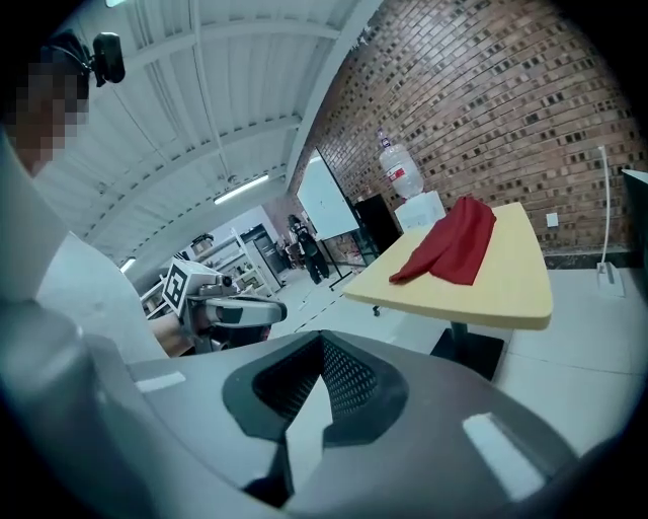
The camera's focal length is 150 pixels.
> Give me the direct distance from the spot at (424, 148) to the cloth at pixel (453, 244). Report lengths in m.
The actual distance between the spot at (424, 148) and the cloth at pixel (453, 244) is close to 1.20 m.
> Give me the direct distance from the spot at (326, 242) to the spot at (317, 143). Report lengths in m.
The actual distance between the spot at (326, 242) and the spot at (317, 143) is close to 1.67 m.
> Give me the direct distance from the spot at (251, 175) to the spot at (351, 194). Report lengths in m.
The actual distance between the spot at (251, 175) and the spot at (351, 194) is close to 2.52 m.
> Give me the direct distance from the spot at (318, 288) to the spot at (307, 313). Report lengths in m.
The actual distance between the spot at (318, 288) and the spot at (307, 313) is close to 0.80 m.
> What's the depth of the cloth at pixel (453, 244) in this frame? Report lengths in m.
The range from the camera to the cloth at pixel (453, 244) is 0.34 m.
